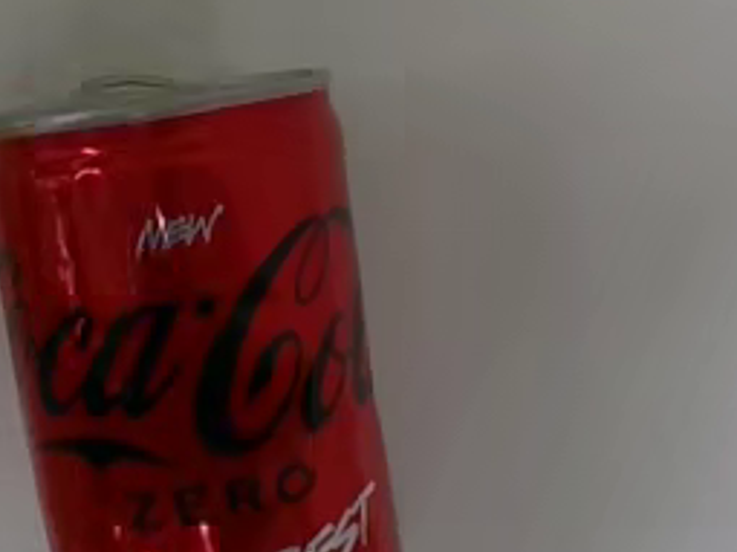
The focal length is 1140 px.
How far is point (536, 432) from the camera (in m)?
0.22
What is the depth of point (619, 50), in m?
0.22
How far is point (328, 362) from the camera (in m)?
0.15
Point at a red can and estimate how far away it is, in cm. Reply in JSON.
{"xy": [206, 449], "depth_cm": 14.7}
